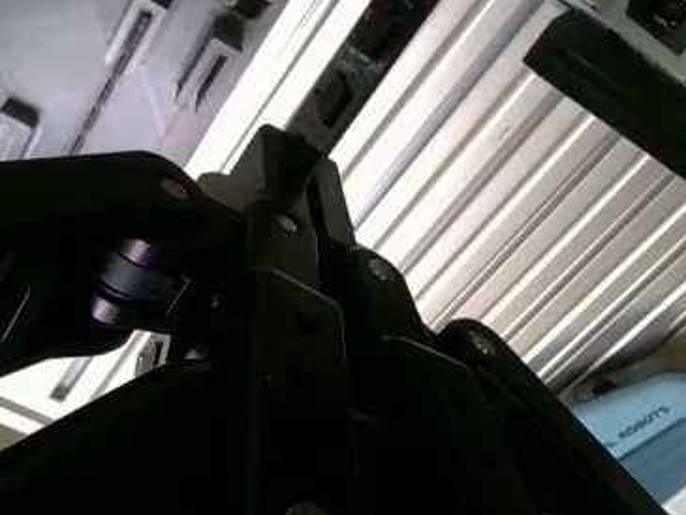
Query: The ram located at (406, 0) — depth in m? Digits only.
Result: 0.136
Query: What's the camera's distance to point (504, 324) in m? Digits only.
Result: 0.438
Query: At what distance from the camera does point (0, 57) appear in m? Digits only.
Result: 0.315
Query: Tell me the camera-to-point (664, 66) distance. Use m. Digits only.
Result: 0.180
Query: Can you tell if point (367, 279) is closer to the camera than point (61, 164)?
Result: No
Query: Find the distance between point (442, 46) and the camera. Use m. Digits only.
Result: 0.344
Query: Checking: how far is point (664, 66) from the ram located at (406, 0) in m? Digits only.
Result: 0.077
